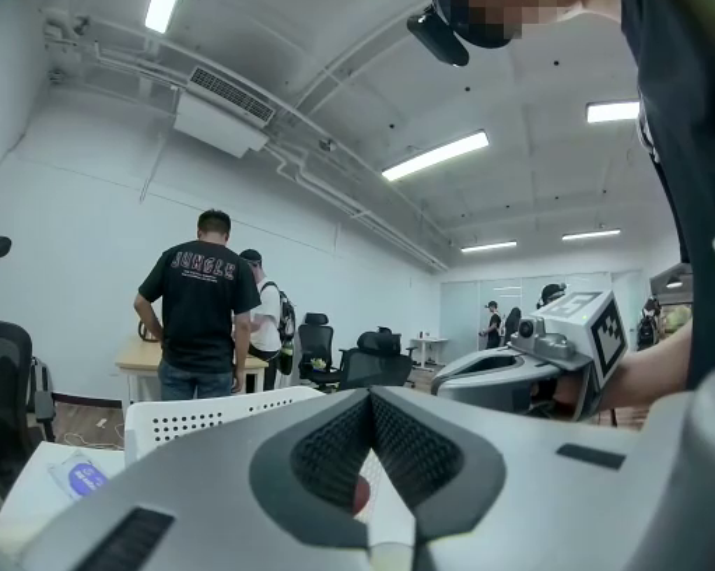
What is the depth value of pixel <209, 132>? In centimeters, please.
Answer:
174.2 centimeters
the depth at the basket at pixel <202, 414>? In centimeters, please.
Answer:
30.6 centimeters
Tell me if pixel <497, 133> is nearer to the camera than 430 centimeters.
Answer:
yes
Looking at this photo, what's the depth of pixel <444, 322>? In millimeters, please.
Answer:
5799 millimeters
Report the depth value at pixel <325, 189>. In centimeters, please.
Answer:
273.3 centimeters
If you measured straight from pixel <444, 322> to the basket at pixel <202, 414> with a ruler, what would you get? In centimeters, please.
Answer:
622.3 centimeters
